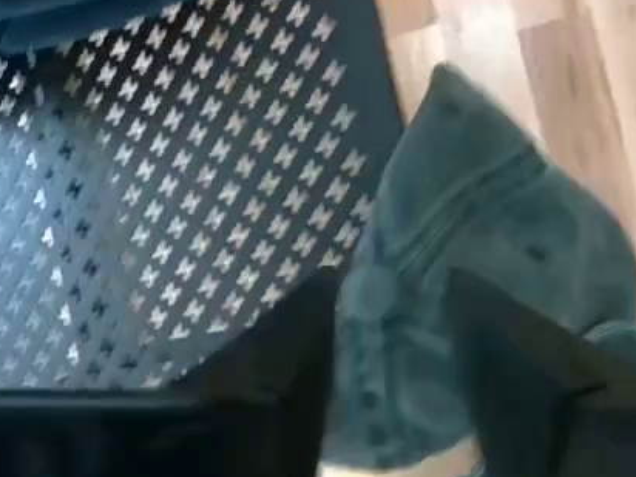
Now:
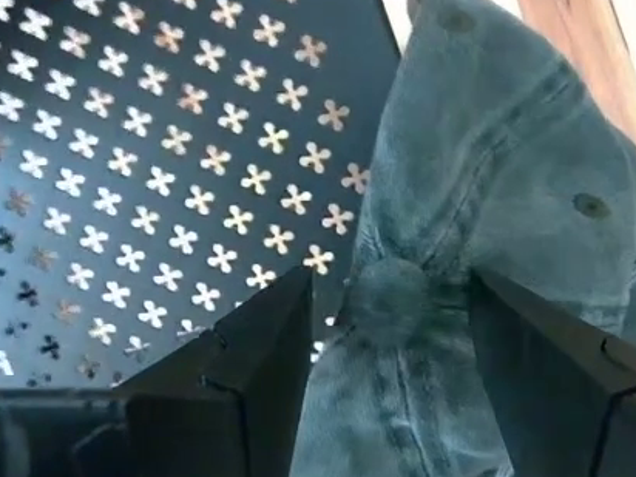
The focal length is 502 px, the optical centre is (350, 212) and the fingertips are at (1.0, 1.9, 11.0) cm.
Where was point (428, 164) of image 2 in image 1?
[412, 202]
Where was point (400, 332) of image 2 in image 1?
[376, 316]
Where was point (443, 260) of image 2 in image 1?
[413, 272]
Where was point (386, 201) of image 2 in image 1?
[380, 228]
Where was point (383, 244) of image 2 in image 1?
[374, 255]
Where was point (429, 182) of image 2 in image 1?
[411, 215]
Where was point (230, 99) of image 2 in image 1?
[285, 144]
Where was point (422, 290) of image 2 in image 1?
[395, 291]
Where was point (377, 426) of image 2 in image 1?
[352, 383]
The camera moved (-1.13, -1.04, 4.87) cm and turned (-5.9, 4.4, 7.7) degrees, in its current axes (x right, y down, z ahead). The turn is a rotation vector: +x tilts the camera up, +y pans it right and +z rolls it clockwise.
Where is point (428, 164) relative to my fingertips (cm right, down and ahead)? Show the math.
In image 1: (412, 202)
Lens distortion: small
Without the rotation = (412, 202) rotated by (5.9, -4.4, -7.7) degrees = (368, 145)
Disparity in x = 368 − 428 = -60 px
Pixels from centre = 368 − 350 = 18 px
Depth = (focal length × move right − pixels from centre × move ahead) / disparity = (502 × (-1.13) − 18 × 4.87) / (-60) = (-567.26 − 87.66) / (-60) = -654.92 / (-60) = 10.9 cm
Right of the camera = (x − centre x) × depth / focal length = (428 − 350) × 10.9 / 502 = 1.7 cm
Down from the camera = (y − centre y) × depth / focal length = (164 − 212) × 10.9 / 502 = -1.0 cm
From the fingertips = (right, down, depth) − fingertips = (1.7, -1.0, 10.9) − (1.0, 1.9, 11.0) = (0.7, -2.9, -0.1) cm
Would closing now pinch that exact spot? no
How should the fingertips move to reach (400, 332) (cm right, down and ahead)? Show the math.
In image 1: (376, 316)
Lens distortion: small
Without the rotation = (376, 316) rotated by (5.9, -4.4, -7.7) degrees = (347, 261)
Disparity in y = 261 − 332 = -71 px
Pixels from centre = 261 − 212 = 49 px
Depth = (focal length × move down − pixels from centre × move ahead) / disparity = (502 × (-1.04) − 49 × 4.87) / (-71) = (-522.08 − 238.63) / (-71) = -760.71 / (-71) = 10.7 cm
Right of the camera = (x − centre x) × depth / focal length = (400 − 350) × 10.7 / 502 = 1.1 cm
Down from the camera = (y − centre y) × depth / focal length = (332 − 212) × 10.7 / 502 = 2.6 cm
From the fingertips = (right, down, depth) − fingertips = (1.1, 2.6, 10.7) − (1.0, 1.9, 11.0) = (0.1, 0.7, -0.3) cm
Would closing now pinch that exact spot? yes
